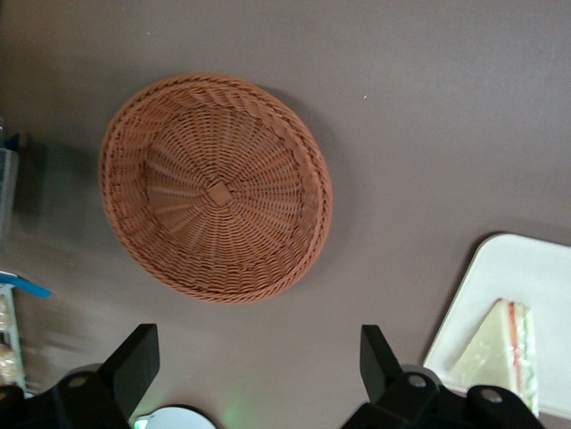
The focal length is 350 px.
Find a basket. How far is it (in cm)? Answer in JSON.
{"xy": [215, 180], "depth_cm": 44.5}
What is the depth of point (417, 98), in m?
0.392
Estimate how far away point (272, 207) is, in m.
0.449
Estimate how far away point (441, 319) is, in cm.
50.0
